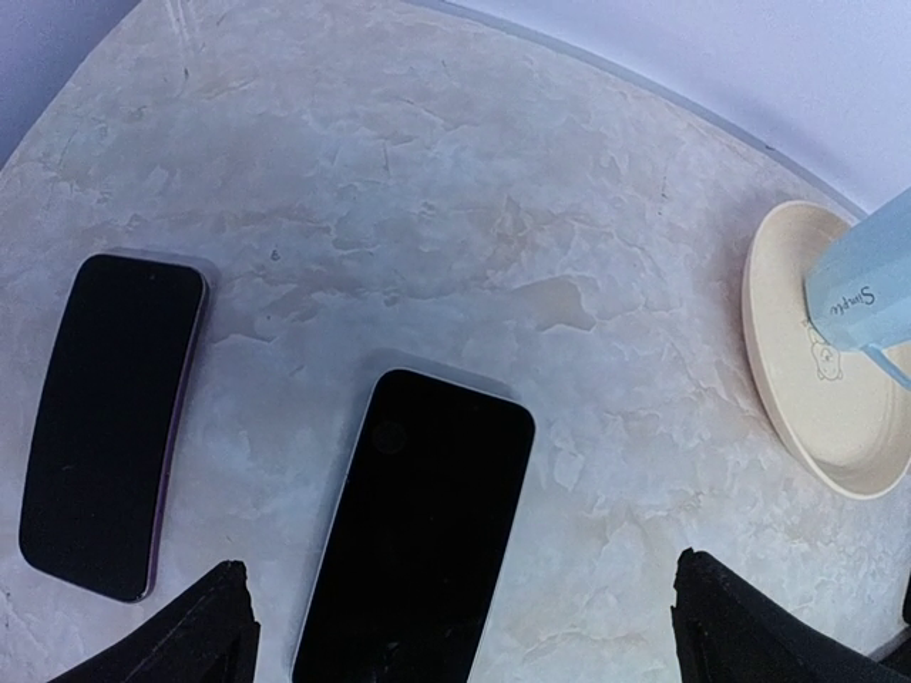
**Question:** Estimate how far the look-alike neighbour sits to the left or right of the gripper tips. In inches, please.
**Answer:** 5.8 in left

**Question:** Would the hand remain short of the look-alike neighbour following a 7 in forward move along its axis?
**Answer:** no

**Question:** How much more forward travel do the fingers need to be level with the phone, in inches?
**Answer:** approx. 3.0 in

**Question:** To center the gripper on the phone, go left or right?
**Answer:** left

